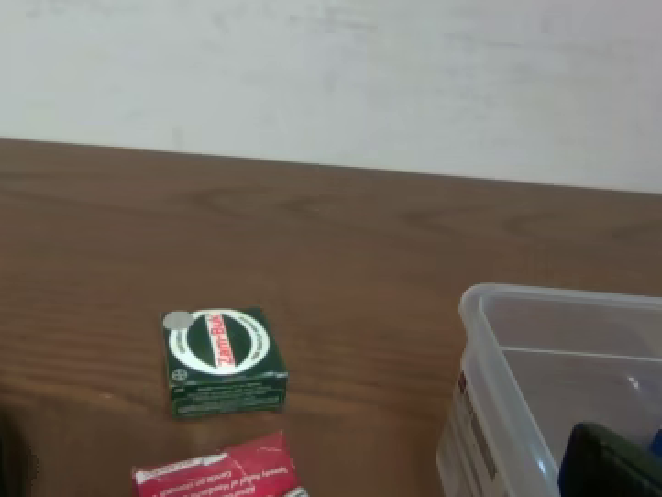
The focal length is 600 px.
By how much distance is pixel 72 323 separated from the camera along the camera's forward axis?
0.360 m

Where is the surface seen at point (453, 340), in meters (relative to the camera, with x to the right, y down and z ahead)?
(0.080, 0.061, 0.410)

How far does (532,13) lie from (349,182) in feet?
0.742

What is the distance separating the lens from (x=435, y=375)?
0.377 meters

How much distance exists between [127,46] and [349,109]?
221 millimetres

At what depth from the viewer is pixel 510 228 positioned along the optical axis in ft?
1.850

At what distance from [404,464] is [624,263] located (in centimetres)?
32.7

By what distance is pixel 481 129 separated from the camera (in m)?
0.622

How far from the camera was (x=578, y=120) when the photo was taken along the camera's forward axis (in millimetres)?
629

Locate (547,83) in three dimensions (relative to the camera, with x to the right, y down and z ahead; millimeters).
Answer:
(208, -161, 603)

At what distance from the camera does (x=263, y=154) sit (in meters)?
0.609

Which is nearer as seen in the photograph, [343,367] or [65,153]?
[343,367]

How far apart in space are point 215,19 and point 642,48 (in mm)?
404

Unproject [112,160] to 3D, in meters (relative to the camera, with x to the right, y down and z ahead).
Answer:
(-0.214, -0.086, 0.563)

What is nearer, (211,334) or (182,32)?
(211,334)

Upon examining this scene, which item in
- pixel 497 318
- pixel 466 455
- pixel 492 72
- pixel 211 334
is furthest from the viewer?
pixel 492 72

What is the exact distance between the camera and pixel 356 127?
605 millimetres

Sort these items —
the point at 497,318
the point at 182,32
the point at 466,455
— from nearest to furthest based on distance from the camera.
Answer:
the point at 466,455 → the point at 497,318 → the point at 182,32

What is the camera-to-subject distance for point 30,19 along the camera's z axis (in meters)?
0.514

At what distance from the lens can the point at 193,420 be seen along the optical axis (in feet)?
1.028

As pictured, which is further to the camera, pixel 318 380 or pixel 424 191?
pixel 424 191

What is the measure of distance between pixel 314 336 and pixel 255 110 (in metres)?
0.282

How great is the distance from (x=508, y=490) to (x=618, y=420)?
0.159m
